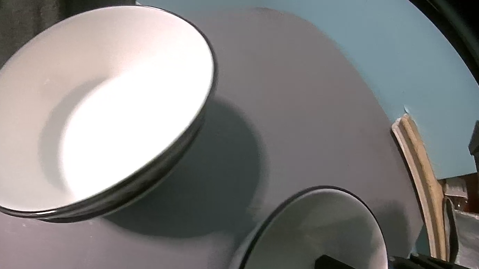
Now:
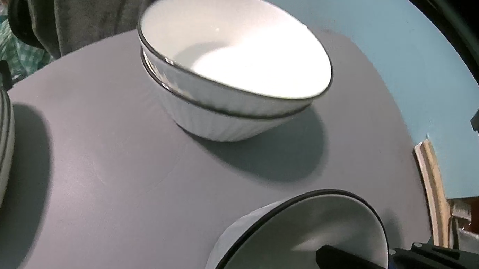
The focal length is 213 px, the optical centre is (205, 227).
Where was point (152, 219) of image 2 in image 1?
out of view
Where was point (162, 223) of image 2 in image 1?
out of view
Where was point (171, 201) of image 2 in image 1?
out of view
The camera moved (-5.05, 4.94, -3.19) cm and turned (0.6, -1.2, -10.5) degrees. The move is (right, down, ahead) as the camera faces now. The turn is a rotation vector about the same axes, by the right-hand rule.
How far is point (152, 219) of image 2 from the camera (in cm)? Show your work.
Same point in image 1: out of view, so can't triangulate
Estimated depth ~ 15.4 cm
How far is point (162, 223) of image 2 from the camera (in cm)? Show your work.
Same point in image 1: out of view, so can't triangulate
Estimated depth ~ 15.6 cm
